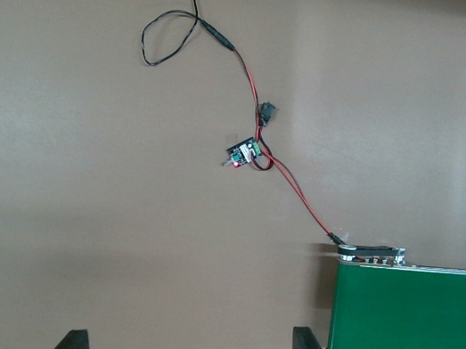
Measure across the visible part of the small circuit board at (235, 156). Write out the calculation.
True size ~ 6.4 cm
Edge pixels: (223, 163), (257, 146)
Size in the image = sqrt((257 - 223)**2 + (163 - 146)**2) = 38 px
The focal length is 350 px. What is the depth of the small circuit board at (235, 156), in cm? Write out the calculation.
Distance from the camera = focal length * true size / size in the image = 350 * 6.4 / 38 = 58.9 cm
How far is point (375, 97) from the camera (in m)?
0.582
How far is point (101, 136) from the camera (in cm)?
57.4
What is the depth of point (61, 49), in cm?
55.7
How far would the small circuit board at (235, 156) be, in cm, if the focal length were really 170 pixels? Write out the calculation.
Distance from the camera = focal length * true size / size in the image = 170 * 6.4 / 38 = 28.6 cm
